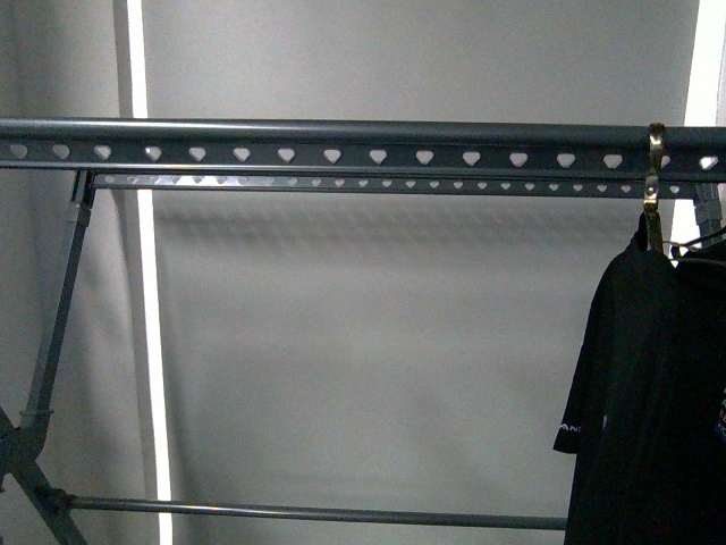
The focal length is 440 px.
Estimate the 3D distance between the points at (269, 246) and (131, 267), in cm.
39.1
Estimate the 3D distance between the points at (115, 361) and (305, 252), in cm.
62.7
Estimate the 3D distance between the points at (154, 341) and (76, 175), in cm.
54.5
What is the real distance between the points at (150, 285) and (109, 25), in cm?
74.2
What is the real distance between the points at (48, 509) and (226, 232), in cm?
76.6
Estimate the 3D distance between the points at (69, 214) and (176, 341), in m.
0.446
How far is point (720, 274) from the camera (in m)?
0.675
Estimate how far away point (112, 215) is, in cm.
118.5
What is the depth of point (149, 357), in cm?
134.2
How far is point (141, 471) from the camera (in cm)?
136.4
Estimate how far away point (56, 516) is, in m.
0.979
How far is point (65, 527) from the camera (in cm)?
98.9
